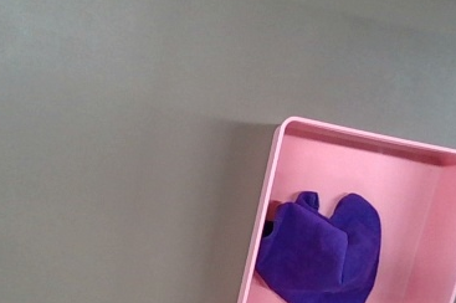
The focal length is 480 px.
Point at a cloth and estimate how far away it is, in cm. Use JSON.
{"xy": [323, 258], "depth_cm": 57.4}
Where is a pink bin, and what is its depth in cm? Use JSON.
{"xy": [455, 275], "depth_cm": 54.9}
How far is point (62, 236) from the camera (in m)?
0.635
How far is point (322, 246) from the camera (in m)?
0.575
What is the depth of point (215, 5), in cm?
57.8
